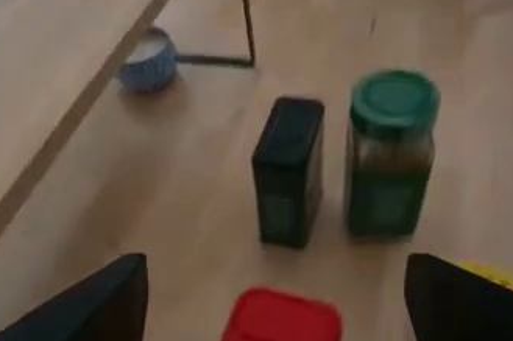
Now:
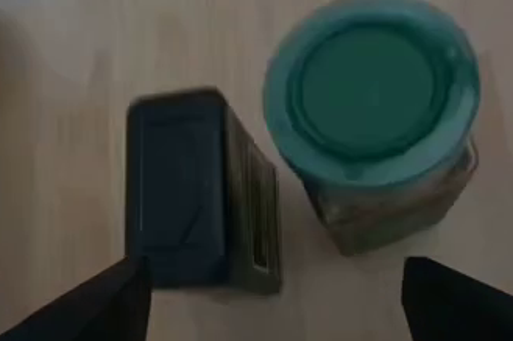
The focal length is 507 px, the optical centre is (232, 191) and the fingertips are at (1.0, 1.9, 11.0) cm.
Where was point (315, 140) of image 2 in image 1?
[370, 105]
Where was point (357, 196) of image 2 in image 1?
[381, 139]
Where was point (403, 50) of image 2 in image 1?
[413, 85]
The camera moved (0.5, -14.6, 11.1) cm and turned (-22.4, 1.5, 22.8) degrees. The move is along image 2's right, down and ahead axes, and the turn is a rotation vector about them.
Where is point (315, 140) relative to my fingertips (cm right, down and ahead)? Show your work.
Same point in image 1: (370, 105)
Lens distortion: small
Without the rotation = (370, 105) rotated by (22.4, -1.5, -22.8) degrees = (284, -176)
Parallax in y = -176 - 140 = -316 px
Pixels from centre = -176 - 191 = -367 px
Depth = (focal length · move down - pixels from centre · move ahead) / parallax = (507 · (-14.6) - (-367) · 11.1) / (-316) = (-7402.2 - (-4073.7)) / (-316) = -3328.5 / (-316) = 10.5 cm
Right of the camera = (x - centre x) · depth / focal length = (315 - 232) · 10.5 / 507 = 1.7 cm
Down from the camera = (y - centre y) · depth / focal length = (140 - 191) · 10.5 / 507 = -1.1 cm
From the fingertips = (right, down, depth) - fingertips = (1.7, -1.1, 10.5) - (1.0, 1.9, 11.0) = (0.7, -3.0, -0.5) cm
Is that point where the fingertips would close? no
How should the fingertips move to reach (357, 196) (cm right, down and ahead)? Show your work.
Same point in image 1: (381, 139)
Lens distortion: small
Without the rotation = (381, 139) rotated by (22.4, -1.5, -22.8) degrees = (309, -138)
Parallax in y = -138 - 196 = -334 px
Pixels from centre = -138 - 191 = -329 px
Depth = (focal length · move down - pixels from centre · move ahead) / parallax = (507 · (-14.6) - (-329) · 11.1) / (-334) = (-7402.2 - (-3651.9)) / (-334) = -3750.3 / (-334) = 11.2 cm
Right of the camera = (x - centre x) · depth / focal length = (357 - 232) · 11.2 / 507 = 2.8 cm
Down from the camera = (y - centre y) · depth / focal length = (196 - 191) · 11.2 / 507 = 0.1 cm
From the fingertips = (right, down, depth) - fingertips = (2.8, 0.1, 11.2) - (1.0, 1.9, 11.0) = (1.8, -1.8, 0.2) cm
Is that point where the fingertips would close? maybe
